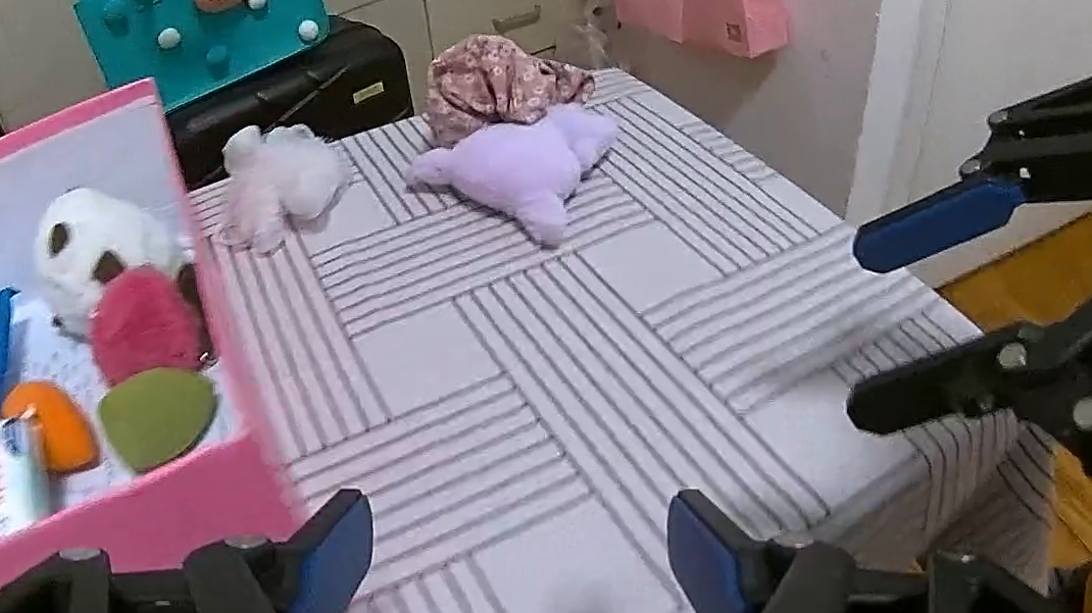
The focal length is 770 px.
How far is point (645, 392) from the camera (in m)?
0.320
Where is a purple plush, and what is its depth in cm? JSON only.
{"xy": [514, 171], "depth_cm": 40.2}
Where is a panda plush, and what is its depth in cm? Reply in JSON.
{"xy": [95, 238], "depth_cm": 33.2}
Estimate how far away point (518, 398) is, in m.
0.323
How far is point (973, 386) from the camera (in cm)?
15.3
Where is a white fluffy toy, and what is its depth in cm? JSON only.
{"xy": [286, 176], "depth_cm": 40.6}
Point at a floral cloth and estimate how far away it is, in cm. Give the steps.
Position in the image: (493, 81)
Edges: (491, 33), (516, 124)
Apparent span = sqrt((516 - 491)^2 + (124 - 33)^2) = 94 px
Real span ≈ 5.4 cm
Distance = focal length * real span / apparent span = 770 * 5.4 / 94 = 44.2 cm
